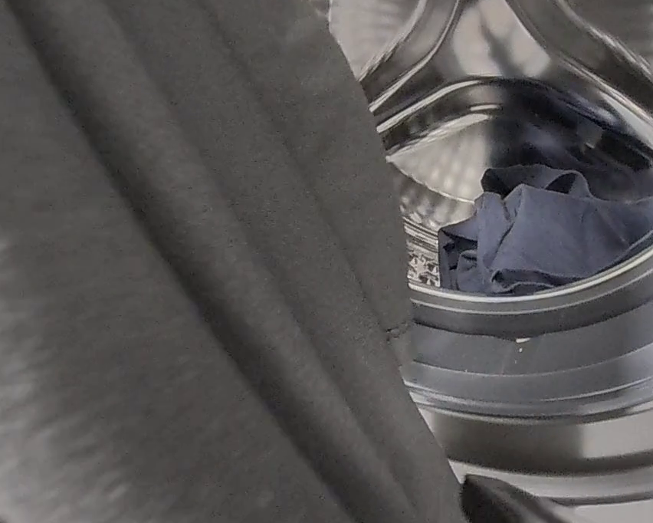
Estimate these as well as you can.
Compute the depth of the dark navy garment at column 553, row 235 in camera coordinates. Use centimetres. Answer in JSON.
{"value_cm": 26.8}

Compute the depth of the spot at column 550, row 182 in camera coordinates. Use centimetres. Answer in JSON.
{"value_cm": 36.9}

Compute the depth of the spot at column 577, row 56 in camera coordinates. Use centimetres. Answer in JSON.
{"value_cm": 31.4}

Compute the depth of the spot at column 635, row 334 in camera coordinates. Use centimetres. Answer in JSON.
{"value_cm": 15.0}

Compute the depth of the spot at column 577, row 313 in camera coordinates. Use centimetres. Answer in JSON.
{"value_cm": 20.3}

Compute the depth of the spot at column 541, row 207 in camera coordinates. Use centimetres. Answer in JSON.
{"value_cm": 27.7}

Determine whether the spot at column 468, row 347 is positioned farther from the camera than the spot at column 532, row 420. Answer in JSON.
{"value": true}

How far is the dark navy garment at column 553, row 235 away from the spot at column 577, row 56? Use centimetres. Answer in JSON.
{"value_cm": 18.7}

